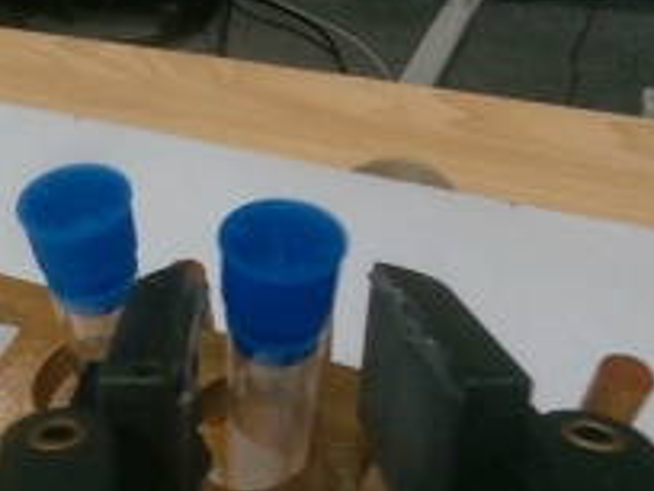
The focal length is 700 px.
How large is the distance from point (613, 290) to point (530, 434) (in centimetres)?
19.1

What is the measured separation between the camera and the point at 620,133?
34.1cm

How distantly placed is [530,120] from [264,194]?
0.461 ft

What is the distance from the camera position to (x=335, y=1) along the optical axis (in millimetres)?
1738

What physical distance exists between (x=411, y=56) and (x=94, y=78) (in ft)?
4.094

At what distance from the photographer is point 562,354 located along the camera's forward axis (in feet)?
0.752

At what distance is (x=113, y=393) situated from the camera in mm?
68

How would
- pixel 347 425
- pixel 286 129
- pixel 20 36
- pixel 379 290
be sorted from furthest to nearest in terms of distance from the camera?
pixel 20 36
pixel 286 129
pixel 347 425
pixel 379 290

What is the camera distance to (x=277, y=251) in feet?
0.285

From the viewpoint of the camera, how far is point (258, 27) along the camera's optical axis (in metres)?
1.671

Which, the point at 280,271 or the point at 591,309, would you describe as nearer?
the point at 280,271

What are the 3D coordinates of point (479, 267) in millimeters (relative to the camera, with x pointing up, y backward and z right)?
(-8, -255, 52)

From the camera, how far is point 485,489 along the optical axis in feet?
0.238

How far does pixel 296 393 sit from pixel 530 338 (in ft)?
0.523

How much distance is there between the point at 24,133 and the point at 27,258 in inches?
3.41

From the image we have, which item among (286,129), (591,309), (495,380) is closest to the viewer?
(495,380)

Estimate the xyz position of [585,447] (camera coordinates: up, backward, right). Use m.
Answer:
(-0.019, -0.069, 0.024)

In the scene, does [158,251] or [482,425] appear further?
[158,251]

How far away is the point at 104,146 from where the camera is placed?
310 millimetres

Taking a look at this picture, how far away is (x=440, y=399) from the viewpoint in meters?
0.072

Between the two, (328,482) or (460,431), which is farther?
(328,482)

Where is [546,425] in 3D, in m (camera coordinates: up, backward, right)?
(-0.018, -0.073, 0.021)

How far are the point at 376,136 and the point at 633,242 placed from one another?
0.127m
